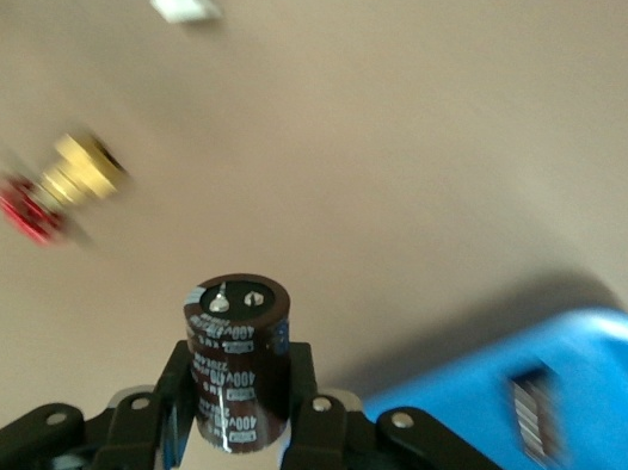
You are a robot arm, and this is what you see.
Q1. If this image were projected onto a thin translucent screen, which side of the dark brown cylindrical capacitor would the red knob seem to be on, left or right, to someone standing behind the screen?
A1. Right.

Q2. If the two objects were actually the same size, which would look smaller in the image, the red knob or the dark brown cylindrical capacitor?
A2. The red knob.

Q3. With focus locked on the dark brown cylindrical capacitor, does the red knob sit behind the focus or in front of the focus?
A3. Behind the focus.

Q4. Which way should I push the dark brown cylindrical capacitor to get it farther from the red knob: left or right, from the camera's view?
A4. Right.

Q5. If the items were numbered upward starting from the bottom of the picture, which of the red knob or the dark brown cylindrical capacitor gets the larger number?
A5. The red knob.

